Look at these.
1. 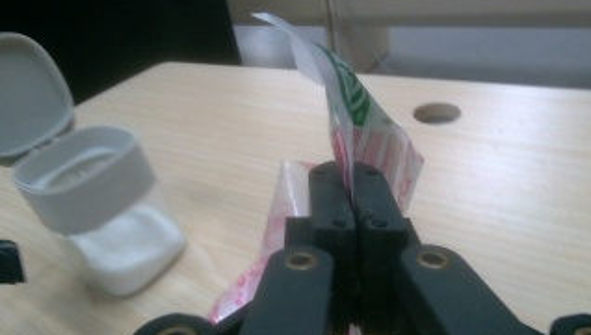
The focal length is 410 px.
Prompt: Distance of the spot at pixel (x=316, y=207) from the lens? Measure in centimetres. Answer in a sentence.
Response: From the viewpoint of this photo, the spot at pixel (x=316, y=207) is 8.7 cm away.

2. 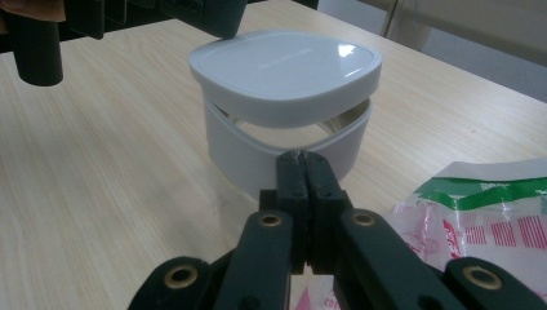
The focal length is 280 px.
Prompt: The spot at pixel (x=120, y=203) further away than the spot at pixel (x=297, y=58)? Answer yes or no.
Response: yes

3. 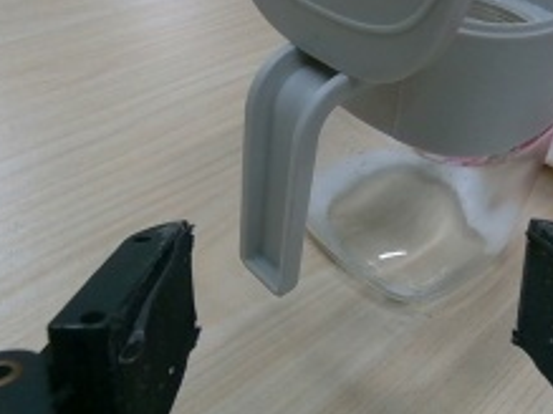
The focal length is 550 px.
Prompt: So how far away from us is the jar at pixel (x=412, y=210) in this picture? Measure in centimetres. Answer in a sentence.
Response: The camera's distance to the jar at pixel (x=412, y=210) comes out to 23.0 cm.

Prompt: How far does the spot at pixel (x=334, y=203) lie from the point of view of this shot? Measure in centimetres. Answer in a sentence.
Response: The range from the camera to the spot at pixel (x=334, y=203) is 23.2 cm.

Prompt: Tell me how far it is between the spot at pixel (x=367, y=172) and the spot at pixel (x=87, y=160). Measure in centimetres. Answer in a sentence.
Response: distance from the spot at pixel (x=367, y=172) to the spot at pixel (x=87, y=160) is roughly 12.6 cm

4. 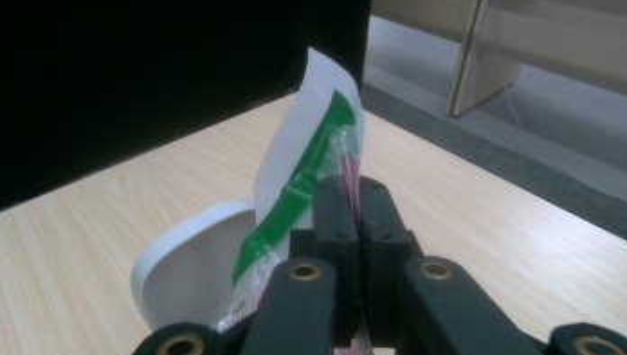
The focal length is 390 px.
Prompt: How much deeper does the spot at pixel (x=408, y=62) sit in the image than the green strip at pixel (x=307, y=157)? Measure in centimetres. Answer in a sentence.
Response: Along the optical axis, the spot at pixel (x=408, y=62) lies beyond the green strip at pixel (x=307, y=157) by 225.4 cm.

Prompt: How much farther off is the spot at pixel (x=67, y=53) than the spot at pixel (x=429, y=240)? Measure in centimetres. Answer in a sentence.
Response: From the viewpoint, the spot at pixel (x=67, y=53) is farther than the spot at pixel (x=429, y=240) by approximately 31.5 cm.

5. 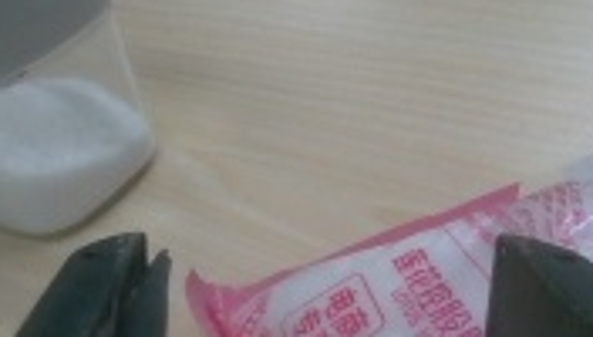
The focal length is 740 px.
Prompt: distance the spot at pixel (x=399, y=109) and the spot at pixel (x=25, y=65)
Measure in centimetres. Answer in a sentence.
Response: The direct distance between the spot at pixel (x=399, y=109) and the spot at pixel (x=25, y=65) works out to 14.7 cm.

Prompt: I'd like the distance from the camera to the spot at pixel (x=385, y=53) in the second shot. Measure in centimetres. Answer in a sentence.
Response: Seen from the camera, the spot at pixel (x=385, y=53) in the second shot lies at a depth of 42.8 cm.

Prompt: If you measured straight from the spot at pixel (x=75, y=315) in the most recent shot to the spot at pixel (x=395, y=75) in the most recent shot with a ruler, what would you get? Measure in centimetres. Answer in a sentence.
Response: The spot at pixel (x=395, y=75) in the most recent shot lies at a distance from the spot at pixel (x=75, y=315) in the most recent shot of about 26.3 cm.

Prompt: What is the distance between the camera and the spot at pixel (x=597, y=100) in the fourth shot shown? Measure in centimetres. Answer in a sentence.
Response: The spot at pixel (x=597, y=100) in the fourth shot shown lies at roughly 202.3 cm from the camera.

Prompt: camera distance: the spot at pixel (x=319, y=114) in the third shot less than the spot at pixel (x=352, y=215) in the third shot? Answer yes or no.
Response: yes

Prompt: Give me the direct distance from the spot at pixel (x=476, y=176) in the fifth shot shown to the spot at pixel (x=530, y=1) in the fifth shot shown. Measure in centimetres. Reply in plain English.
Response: Straight-line distance, the spot at pixel (x=476, y=176) in the fifth shot shown to the spot at pixel (x=530, y=1) in the fifth shot shown: 13.3 cm.

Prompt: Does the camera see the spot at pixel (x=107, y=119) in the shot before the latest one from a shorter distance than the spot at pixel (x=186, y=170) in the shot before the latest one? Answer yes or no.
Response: no

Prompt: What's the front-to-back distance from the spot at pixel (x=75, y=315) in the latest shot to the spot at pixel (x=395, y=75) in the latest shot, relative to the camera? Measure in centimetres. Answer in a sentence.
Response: Measured from the camera, the spot at pixel (x=395, y=75) in the latest shot sits behind the spot at pixel (x=75, y=315) in the latest shot by 24.9 cm.

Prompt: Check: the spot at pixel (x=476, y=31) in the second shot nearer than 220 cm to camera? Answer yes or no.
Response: yes

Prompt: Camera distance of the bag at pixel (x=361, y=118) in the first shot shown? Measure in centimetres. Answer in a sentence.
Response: Along the camera's viewing axis, the bag at pixel (x=361, y=118) in the first shot shown is 12.0 cm out.

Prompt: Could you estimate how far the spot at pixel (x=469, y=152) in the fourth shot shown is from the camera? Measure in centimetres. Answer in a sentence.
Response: The camera is separated from the spot at pixel (x=469, y=152) in the fourth shot shown by 167.6 cm.

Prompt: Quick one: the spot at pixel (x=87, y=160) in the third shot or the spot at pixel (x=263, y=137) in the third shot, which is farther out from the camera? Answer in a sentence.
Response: Comparing how far the spot at pixel (x=263, y=137) in the third shot and the spot at pixel (x=87, y=160) in the third shot are from the camera, the farther is the spot at pixel (x=87, y=160) in the third shot.

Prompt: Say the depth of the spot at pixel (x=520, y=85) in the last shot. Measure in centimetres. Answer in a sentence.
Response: From the lens, the spot at pixel (x=520, y=85) in the last shot is about 30.5 cm away.

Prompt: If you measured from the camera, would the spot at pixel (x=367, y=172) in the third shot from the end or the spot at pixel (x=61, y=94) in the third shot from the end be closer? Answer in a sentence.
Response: Of the two, the spot at pixel (x=367, y=172) in the third shot from the end and the spot at pixel (x=61, y=94) in the third shot from the end, the one nearest the camera is the spot at pixel (x=367, y=172) in the third shot from the end.

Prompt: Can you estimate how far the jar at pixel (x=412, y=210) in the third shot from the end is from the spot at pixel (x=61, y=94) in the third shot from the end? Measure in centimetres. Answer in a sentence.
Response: The spot at pixel (x=61, y=94) in the third shot from the end and the jar at pixel (x=412, y=210) in the third shot from the end are 19.0 cm apart.

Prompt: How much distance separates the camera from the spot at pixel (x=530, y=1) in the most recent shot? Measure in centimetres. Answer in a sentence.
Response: In camera coordinates, the spot at pixel (x=530, y=1) in the most recent shot has a depth of 35.9 cm.

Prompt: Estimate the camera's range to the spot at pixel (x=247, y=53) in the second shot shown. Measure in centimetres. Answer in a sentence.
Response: Relative to the camera, the spot at pixel (x=247, y=53) in the second shot shown sits at a depth of 14.7 cm.

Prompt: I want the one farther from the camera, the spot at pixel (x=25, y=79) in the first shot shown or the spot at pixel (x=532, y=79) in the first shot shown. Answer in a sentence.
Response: Of the spot at pixel (x=25, y=79) in the first shot shown and the spot at pixel (x=532, y=79) in the first shot shown, the one with the larger depth is the spot at pixel (x=532, y=79) in the first shot shown.

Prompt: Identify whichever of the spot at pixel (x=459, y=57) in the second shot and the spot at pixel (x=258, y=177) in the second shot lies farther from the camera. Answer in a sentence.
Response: From the camera's viewpoint, the farther of the spot at pixel (x=459, y=57) in the second shot and the spot at pixel (x=258, y=177) in the second shot is the spot at pixel (x=459, y=57) in the second shot.

